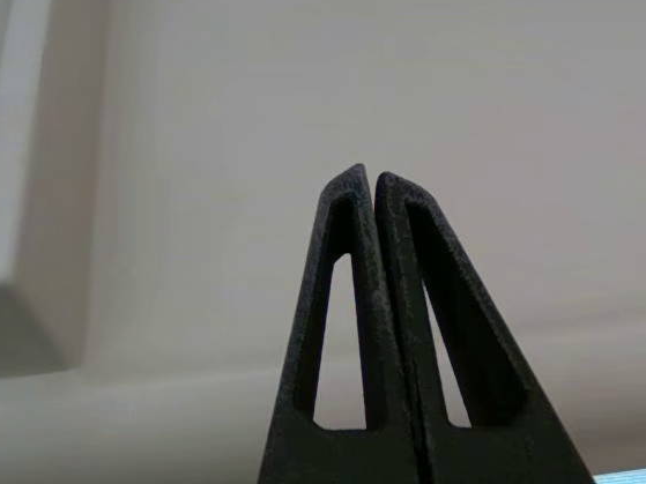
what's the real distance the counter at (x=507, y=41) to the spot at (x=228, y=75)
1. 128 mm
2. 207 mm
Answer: 1.
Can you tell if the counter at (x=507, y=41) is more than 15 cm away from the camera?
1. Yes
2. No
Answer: 1.
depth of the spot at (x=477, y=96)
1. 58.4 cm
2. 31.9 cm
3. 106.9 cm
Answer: 2.
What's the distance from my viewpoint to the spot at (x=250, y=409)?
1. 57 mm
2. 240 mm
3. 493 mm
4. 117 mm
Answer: 2.
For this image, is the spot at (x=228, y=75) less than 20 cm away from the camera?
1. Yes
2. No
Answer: 2.
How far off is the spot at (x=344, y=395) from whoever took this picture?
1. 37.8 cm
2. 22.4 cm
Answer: 2.
